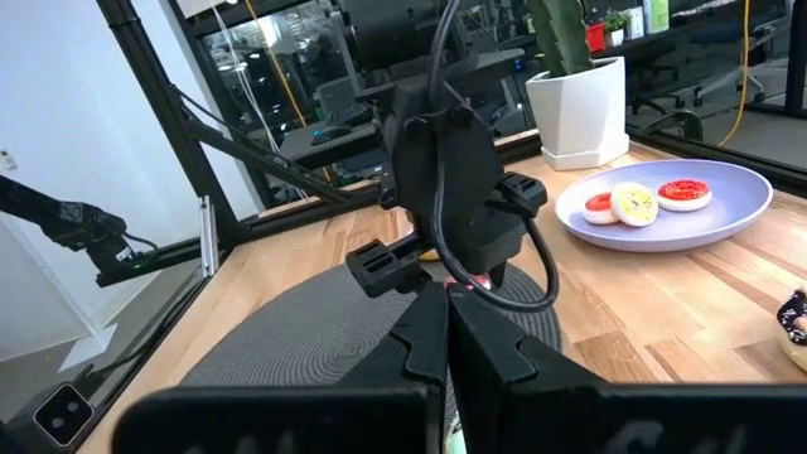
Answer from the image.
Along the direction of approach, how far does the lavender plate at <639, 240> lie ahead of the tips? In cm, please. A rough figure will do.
25
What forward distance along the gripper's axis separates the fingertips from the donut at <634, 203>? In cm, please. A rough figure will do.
31
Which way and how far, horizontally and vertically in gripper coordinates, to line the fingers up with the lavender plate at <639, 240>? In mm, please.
196 to the right, 84 down
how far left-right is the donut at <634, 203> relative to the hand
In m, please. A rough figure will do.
0.22 to the right
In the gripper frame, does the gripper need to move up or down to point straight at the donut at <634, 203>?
down
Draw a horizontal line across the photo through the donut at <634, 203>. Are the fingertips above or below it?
below
